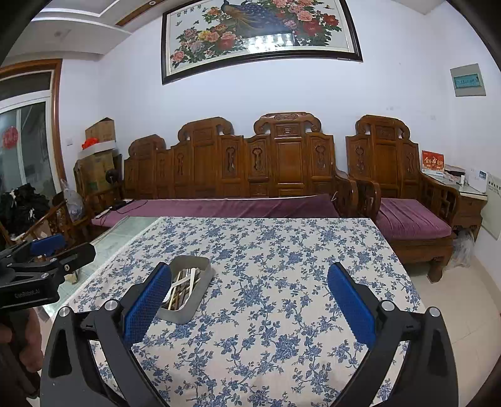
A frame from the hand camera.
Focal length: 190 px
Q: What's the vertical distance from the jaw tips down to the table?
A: about 0.293 m
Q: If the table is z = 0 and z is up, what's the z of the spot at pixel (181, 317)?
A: about 0.026 m
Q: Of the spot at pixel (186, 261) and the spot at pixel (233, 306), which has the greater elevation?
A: the spot at pixel (186, 261)
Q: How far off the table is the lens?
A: about 0.377 m
